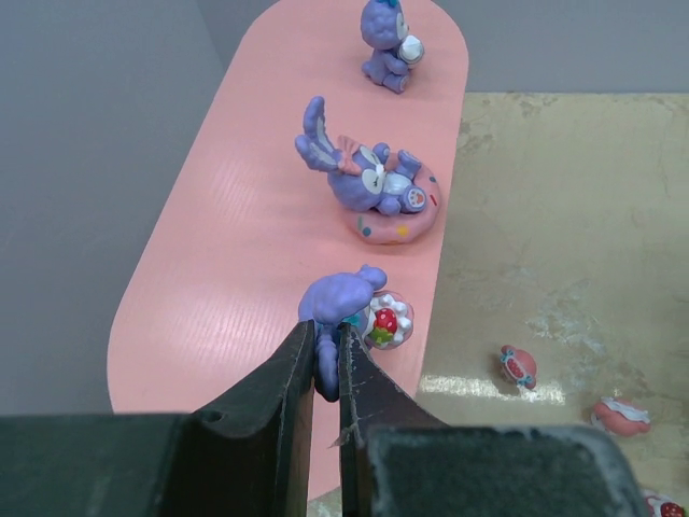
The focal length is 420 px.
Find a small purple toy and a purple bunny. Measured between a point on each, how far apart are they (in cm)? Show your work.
Small purple toy: pixel (398, 51), depth: about 27.7 cm
Purple bunny: pixel (362, 183), depth: about 21.8 cm
Gap in the image plane: about 10.3 cm
Depth gap = 27.7 - 21.8 = 5.9 cm
Straight-line distance = sqrt(gap in the image plane^2 + depth gap^2) = sqrt(10.3^2 + 5.9^2) = 11.9 cm
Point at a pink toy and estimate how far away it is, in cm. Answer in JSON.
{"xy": [616, 417], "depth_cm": 47.8}
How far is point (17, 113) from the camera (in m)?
0.36
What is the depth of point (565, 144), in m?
0.70
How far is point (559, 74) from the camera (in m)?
0.72
